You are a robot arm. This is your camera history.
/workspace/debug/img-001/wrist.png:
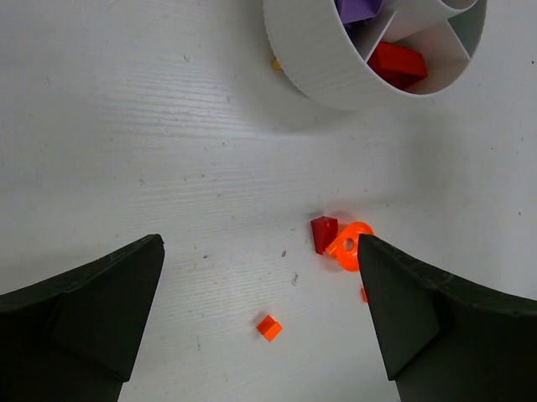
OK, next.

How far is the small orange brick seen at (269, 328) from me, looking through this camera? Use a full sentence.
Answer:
From the viewpoint of this photo, the small orange brick seen at (269, 328) is 27.6 cm away.
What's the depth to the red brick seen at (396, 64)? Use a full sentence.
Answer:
Measured from the camera, the red brick seen at (396, 64) is 22.4 cm away.
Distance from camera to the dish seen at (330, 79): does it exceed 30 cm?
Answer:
No
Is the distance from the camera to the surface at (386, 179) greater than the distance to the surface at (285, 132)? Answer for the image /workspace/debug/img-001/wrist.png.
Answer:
Yes
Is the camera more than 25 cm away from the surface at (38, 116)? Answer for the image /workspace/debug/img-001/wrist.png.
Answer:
No
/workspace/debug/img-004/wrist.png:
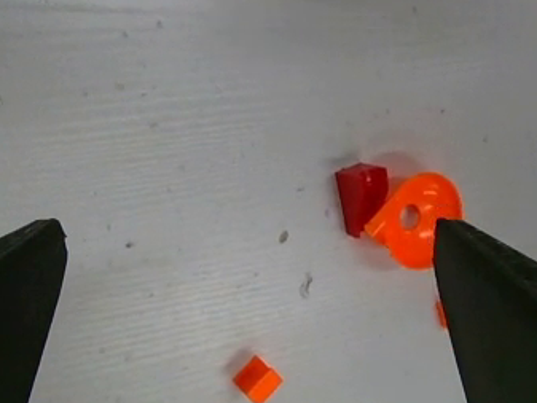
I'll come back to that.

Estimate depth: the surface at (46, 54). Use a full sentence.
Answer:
Looking through the camera, the surface at (46, 54) is about 22.5 cm away.
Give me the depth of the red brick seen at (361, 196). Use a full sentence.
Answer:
In camera coordinates, the red brick seen at (361, 196) has a depth of 28.4 cm.
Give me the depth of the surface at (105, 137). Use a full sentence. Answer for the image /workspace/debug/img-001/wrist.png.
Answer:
The surface at (105, 137) lies at roughly 21.6 cm from the camera.
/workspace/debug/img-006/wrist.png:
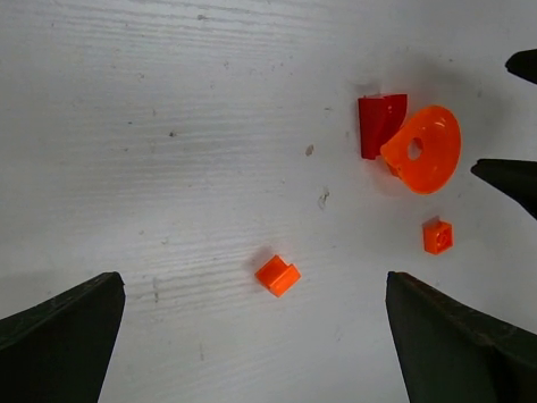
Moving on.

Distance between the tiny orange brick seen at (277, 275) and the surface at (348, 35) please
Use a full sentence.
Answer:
From the tiny orange brick seen at (277, 275) to the surface at (348, 35) it is 12.2 cm.
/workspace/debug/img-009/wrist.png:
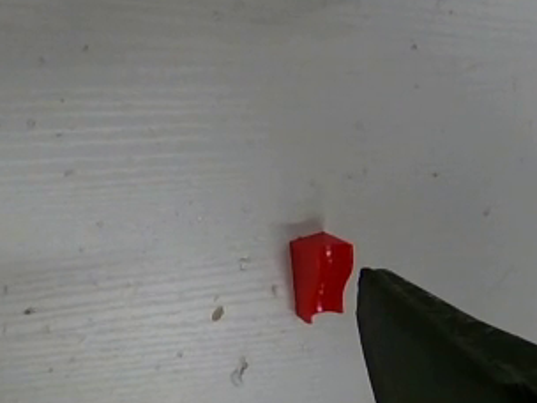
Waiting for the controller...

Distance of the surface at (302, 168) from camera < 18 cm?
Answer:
No
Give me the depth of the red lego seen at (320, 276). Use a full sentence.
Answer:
From the lens, the red lego seen at (320, 276) is about 26.0 cm away.
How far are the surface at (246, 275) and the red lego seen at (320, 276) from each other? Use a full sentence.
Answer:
In the real scene, the surface at (246, 275) and the red lego seen at (320, 276) are separated by 2.7 cm, point to point.
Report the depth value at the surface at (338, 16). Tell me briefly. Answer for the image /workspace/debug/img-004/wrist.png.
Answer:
The surface at (338, 16) sits 27.9 cm from the camera.
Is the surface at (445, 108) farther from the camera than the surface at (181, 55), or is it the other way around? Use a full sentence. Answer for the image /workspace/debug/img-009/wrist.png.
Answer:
Between the surface at (445, 108) and the surface at (181, 55), the one lying at greater depth is the surface at (445, 108).
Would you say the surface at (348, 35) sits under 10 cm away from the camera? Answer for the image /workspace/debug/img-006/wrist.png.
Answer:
No
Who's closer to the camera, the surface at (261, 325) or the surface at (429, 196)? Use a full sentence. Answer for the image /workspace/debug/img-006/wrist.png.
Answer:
Looking at the surface at (261, 325) and the surface at (429, 196), what sits nearer the lens is the surface at (261, 325).
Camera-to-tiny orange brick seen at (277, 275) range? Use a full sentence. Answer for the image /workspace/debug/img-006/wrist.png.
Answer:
In camera coordinates, the tiny orange brick seen at (277, 275) has a depth of 21.5 cm.
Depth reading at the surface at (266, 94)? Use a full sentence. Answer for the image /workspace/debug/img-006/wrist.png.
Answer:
Measured from the camera, the surface at (266, 94) is 20.7 cm away.
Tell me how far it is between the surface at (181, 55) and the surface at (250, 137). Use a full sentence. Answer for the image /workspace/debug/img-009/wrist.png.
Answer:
Measured point to point, the surface at (181, 55) and the surface at (250, 137) are 3.9 cm apart.
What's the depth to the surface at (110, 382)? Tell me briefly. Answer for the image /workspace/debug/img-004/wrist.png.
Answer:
The scene depth at the surface at (110, 382) is 25.7 cm.
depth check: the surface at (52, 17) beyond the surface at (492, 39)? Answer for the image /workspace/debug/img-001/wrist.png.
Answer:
No
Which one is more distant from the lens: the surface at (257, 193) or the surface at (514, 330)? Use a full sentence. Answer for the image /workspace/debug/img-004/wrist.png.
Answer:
When the surface at (257, 193) and the surface at (514, 330) are compared by camera distance, the farther is the surface at (257, 193).
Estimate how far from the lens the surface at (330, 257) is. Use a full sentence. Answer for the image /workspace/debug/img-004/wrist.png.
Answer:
The surface at (330, 257) has a depth from the camera of 29.8 cm.
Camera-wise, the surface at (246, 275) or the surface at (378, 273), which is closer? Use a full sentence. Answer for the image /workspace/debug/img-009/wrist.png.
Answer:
Of the surface at (246, 275) and the surface at (378, 273), the lower depth value goes to the surface at (378, 273).
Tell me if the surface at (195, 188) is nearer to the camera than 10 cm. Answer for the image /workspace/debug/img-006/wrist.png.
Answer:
No
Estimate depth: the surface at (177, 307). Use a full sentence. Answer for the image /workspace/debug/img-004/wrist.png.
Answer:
Along the camera's viewing axis, the surface at (177, 307) is 26.6 cm out.
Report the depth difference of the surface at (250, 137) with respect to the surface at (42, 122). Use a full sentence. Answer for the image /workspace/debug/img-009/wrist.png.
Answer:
With the surface at (42, 122) set to zero depth, the surface at (250, 137) sits at 3.6 cm.
